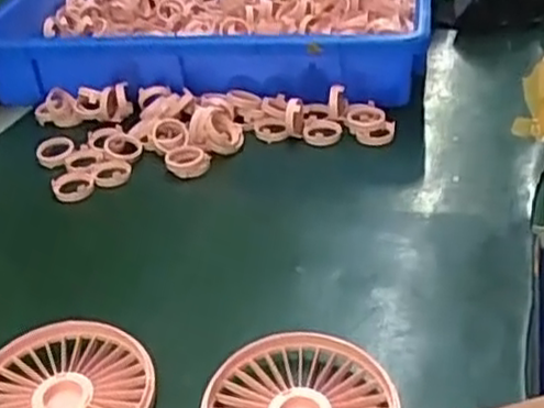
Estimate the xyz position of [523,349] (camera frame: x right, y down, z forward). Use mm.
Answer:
(126, 73, 394)

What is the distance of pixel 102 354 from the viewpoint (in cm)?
40.1

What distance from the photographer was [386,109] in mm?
579

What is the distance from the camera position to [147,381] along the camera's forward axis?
377 millimetres

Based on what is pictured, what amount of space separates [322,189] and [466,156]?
103mm

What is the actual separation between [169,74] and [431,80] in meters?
0.209

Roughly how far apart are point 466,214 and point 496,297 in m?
0.069

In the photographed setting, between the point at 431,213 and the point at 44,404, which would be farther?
the point at 431,213

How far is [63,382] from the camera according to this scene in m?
0.381

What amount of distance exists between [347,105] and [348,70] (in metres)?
0.029

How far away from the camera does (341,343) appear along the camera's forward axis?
0.383 meters

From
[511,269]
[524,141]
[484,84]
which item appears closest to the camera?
[511,269]

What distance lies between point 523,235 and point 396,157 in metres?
0.120

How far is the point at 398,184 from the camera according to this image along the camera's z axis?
51.9 cm

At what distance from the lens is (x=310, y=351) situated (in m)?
0.393

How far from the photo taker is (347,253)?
1.475ft

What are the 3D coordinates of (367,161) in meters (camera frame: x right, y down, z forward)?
(0.065, -0.029, 0.537)

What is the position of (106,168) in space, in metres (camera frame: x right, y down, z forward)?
(-0.115, -0.024, 0.537)

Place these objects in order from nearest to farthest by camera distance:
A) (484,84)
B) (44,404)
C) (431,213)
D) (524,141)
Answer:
(44,404) → (431,213) → (524,141) → (484,84)

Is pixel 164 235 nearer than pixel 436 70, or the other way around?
pixel 164 235

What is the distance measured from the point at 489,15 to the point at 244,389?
0.447m

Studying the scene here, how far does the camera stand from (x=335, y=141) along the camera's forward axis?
553 mm

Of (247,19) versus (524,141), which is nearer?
(524,141)
